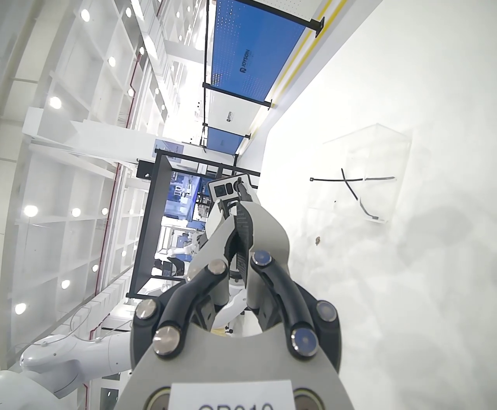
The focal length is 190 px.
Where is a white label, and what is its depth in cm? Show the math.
Pixel: (273, 395)
Edge pixels: (171, 395), (292, 395)
Size in the image = 292 - 171 = 121 px
Actual size ≈ 3.7 cm
Distance from the camera = focal length * actual size / size in the image = 190 * 3.7 / 121 = 5.8 cm
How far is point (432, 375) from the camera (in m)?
0.121
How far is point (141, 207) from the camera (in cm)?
481.2
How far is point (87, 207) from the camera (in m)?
3.416
